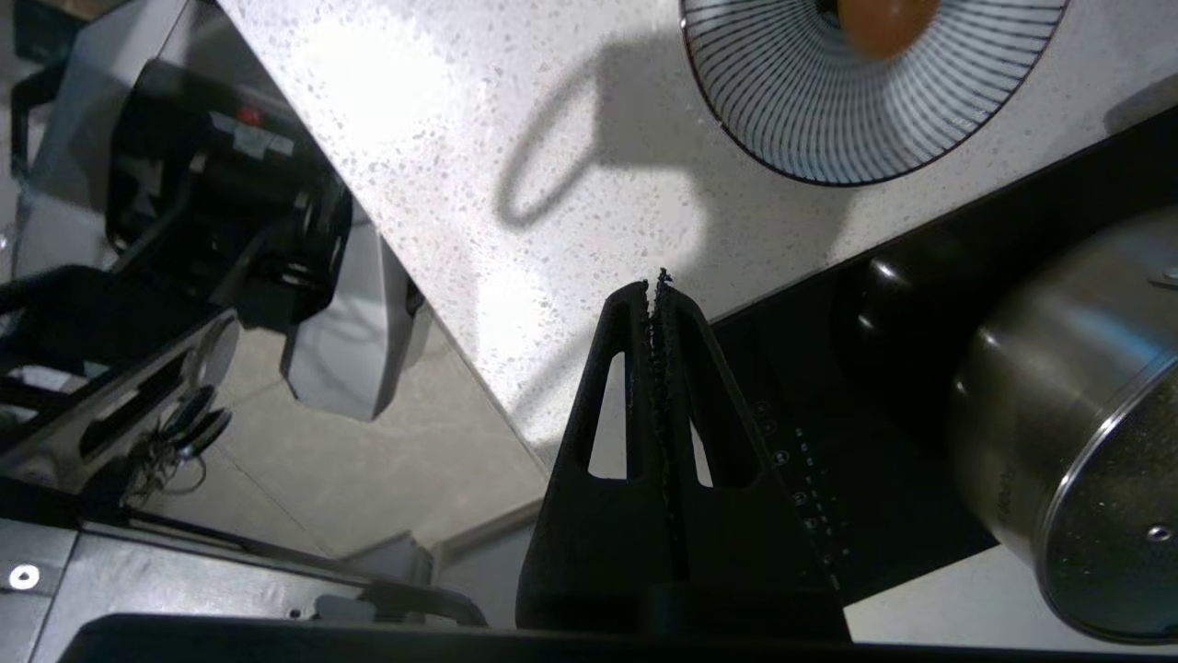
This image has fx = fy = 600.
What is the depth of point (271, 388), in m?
1.248
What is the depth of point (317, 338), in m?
0.964
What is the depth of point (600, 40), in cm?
27.7
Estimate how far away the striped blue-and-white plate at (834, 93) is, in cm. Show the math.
True size ≈ 14.8 cm
Opposite edges: (702, 93), (1012, 93)
Size in the image = 1012 − 702 = 310 px
Distance from the camera = focal length × true size ÷ size in the image = 600 × 14.8 ÷ 310 = 28.6 cm
